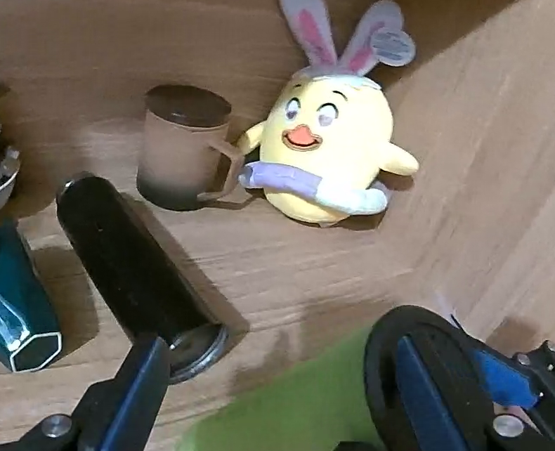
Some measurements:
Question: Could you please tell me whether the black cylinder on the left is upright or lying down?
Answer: The black cylinder is lying on its side.

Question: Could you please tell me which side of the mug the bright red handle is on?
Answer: The mug's handle is on its right side, but it is brown rather than bright red.

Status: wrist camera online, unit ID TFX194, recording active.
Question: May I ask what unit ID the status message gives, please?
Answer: The unit ID given is TFX194.

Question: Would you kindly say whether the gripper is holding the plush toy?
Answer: No, the plush toy is farther back, away from the gripper's jaws.

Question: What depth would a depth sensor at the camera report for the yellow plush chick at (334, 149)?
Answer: 17.4 inches.

